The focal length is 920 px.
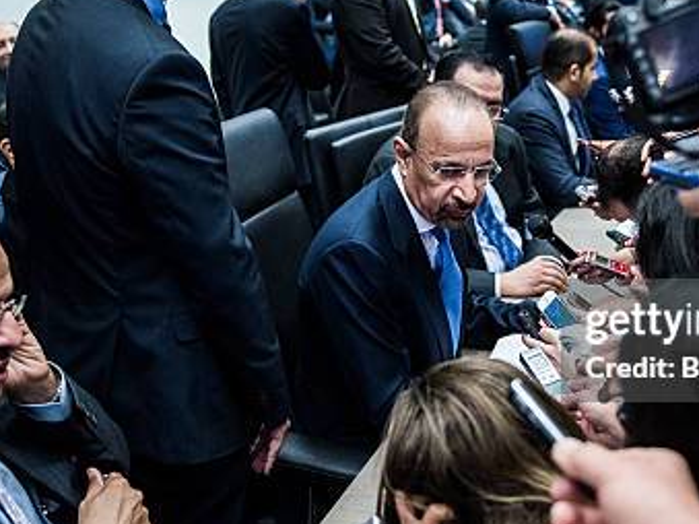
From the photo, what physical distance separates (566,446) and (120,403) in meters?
1.15

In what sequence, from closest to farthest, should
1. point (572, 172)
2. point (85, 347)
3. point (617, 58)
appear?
1. point (617, 58)
2. point (85, 347)
3. point (572, 172)

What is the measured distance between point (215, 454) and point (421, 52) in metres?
2.50

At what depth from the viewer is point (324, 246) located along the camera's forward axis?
1.76 m

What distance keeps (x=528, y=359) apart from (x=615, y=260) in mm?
450

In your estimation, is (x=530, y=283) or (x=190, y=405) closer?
(x=190, y=405)

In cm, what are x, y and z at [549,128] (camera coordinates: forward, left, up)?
(299, -66, 44)

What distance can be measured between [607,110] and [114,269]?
263 centimetres

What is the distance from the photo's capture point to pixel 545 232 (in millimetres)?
2395

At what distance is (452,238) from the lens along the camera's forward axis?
206cm

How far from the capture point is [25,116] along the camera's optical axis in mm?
1577

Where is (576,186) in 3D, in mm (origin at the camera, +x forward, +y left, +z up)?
(2944, -738, 244)

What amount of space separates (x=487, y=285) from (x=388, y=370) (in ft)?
1.39

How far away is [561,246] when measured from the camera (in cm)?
238

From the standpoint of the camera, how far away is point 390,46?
3523mm

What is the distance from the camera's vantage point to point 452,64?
2.91 m

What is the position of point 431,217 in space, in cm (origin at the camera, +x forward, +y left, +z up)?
(183, -16, 9)

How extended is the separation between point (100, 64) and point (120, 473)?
2.12ft

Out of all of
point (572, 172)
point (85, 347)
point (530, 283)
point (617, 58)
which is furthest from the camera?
point (572, 172)

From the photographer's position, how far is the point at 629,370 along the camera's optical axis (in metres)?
0.85

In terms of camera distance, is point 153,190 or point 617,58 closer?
point 617,58

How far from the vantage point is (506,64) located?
4.28 m

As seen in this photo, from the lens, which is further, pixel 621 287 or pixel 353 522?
pixel 621 287
